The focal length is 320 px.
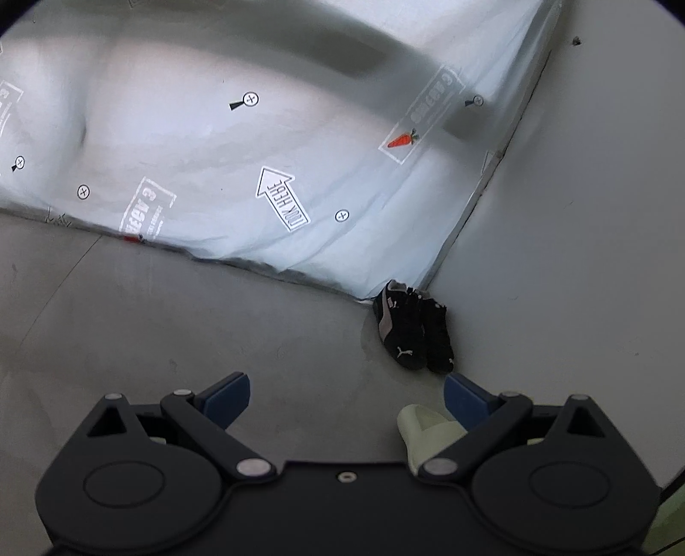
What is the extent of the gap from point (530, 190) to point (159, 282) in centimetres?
76.1

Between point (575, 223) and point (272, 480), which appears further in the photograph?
point (575, 223)

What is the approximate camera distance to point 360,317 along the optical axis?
0.70m

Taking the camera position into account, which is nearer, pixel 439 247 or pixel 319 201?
pixel 319 201

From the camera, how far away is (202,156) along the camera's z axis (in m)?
0.49

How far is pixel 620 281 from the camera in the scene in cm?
38.2

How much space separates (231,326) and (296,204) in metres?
0.25

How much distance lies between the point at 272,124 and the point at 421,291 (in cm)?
50.9

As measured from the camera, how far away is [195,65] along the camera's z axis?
40.2 cm

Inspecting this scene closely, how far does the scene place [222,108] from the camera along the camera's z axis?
465 millimetres

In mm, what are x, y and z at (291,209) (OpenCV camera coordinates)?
(-107, -160, 574)

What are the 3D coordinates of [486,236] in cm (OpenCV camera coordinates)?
(32.2, -13.6, 68.7)

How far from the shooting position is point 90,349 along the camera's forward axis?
1.003 feet

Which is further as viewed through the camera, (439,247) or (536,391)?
(439,247)

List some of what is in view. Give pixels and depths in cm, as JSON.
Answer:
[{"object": "carrot-printed white bedsheet", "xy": [214, 141], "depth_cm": 48.9}, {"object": "plain grey wall", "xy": [578, 214], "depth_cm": 47.7}]

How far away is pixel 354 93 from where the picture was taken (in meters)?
0.50

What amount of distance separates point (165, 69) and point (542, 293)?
0.81 m

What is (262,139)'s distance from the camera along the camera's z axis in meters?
0.51
